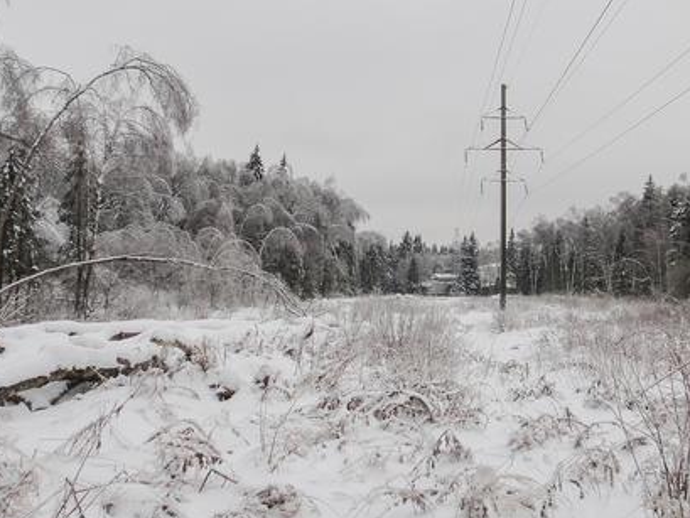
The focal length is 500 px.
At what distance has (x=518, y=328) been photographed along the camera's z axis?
11924 mm

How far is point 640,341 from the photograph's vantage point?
637cm

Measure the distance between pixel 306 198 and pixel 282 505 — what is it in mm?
33849

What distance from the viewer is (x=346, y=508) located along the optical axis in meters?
2.30

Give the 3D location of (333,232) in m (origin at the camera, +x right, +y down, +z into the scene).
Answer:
(-0.74, -1.97, 38.05)

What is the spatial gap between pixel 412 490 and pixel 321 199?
38.0 metres

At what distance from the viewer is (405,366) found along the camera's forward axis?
187 inches

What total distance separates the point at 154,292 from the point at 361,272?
53992 millimetres

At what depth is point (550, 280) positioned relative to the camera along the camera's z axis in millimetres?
61757

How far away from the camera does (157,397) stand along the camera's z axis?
3668 mm

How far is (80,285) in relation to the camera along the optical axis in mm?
11279

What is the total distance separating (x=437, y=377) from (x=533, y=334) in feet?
19.7

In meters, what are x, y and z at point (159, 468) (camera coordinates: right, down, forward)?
(-0.91, 1.04, 2.56)

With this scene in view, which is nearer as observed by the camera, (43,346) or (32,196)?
(43,346)

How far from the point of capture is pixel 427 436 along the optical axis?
316cm

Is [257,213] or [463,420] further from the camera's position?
[257,213]

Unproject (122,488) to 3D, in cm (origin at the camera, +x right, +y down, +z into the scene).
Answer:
(-94, 99, 223)

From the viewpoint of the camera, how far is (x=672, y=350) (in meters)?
2.35

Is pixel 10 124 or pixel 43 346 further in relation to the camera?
pixel 10 124

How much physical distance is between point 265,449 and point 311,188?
35.7 m

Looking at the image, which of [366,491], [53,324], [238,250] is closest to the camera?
[366,491]

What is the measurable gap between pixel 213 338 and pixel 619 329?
6.98 m

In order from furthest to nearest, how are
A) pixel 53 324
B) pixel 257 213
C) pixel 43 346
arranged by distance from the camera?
pixel 257 213, pixel 53 324, pixel 43 346
